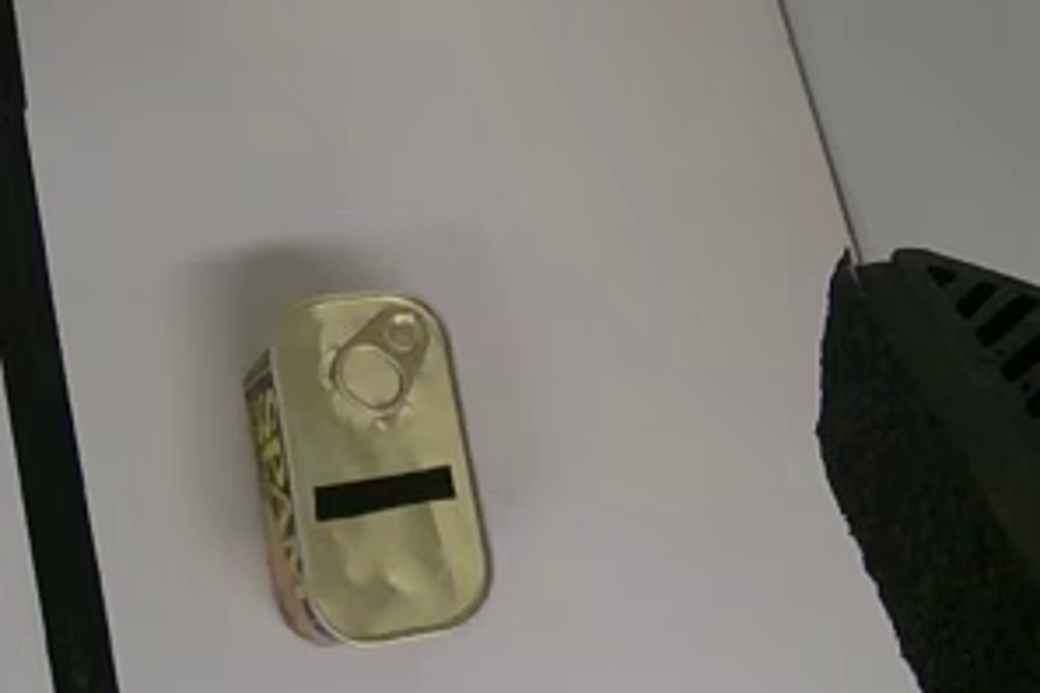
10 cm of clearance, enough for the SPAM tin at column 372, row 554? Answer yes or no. yes
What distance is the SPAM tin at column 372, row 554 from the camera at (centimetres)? 39.0
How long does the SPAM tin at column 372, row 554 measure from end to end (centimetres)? 9.9
